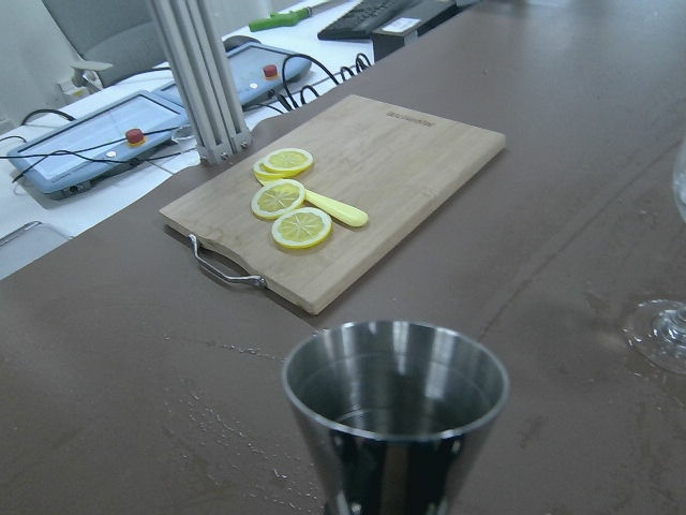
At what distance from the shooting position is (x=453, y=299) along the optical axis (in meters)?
0.408

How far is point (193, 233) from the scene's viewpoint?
48.7 centimetres

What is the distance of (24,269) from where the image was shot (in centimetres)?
51.4

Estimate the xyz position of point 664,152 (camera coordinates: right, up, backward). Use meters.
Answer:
(0.322, 0.108, -0.499)

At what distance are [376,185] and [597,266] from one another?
215 mm

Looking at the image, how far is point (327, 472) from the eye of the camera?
16.8cm

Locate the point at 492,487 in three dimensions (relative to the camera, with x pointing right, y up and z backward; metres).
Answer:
(0.090, -0.138, -0.302)

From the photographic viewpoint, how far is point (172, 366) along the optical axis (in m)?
0.399

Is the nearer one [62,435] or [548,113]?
[62,435]

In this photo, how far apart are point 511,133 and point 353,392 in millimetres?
456

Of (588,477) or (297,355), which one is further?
(588,477)

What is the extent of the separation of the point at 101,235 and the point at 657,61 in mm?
697

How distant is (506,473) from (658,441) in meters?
0.096

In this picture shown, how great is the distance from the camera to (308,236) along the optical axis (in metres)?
0.457

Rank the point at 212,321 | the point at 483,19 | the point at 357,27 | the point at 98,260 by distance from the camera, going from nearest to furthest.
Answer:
the point at 212,321 < the point at 98,260 < the point at 483,19 < the point at 357,27

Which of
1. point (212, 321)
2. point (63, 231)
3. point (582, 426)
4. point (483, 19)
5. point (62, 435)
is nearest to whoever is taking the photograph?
point (582, 426)

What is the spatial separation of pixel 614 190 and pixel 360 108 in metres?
0.300

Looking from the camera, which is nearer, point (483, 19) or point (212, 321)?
point (212, 321)

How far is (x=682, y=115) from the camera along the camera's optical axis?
21.22 inches

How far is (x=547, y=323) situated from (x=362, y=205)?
0.200m

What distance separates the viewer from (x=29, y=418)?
15.07 inches

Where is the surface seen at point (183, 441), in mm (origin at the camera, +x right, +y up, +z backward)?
(-113, -128, -352)

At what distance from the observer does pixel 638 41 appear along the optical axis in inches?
26.26
